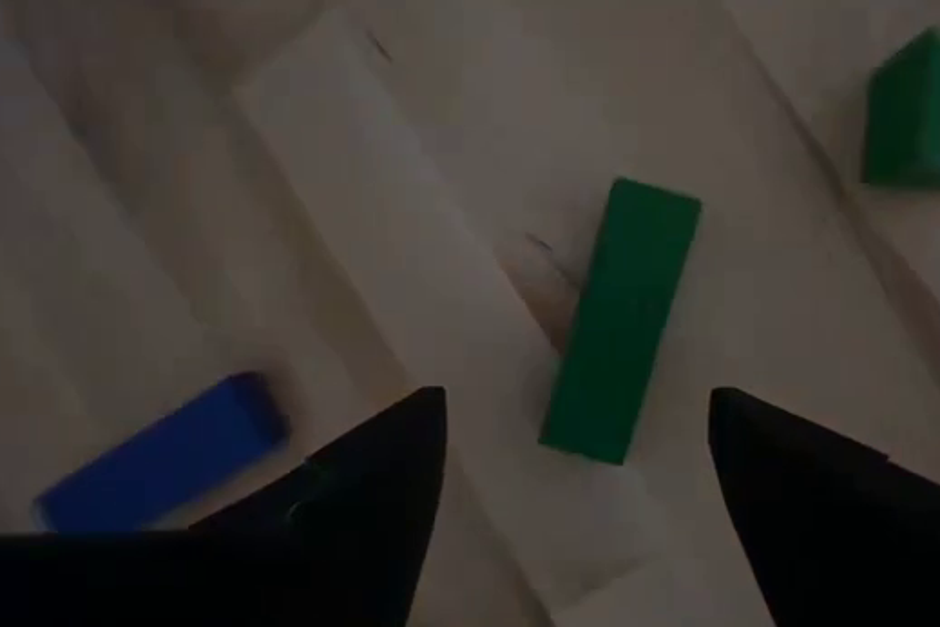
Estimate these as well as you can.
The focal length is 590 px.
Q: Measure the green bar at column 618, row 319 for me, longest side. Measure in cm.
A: 7.5 cm
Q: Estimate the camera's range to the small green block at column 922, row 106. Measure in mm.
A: 147 mm
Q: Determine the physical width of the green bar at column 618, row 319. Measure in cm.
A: 2.3 cm
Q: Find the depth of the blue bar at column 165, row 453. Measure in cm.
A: 17.5 cm
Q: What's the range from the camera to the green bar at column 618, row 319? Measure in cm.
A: 15.7 cm
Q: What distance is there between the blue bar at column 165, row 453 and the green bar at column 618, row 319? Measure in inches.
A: 5.5 in
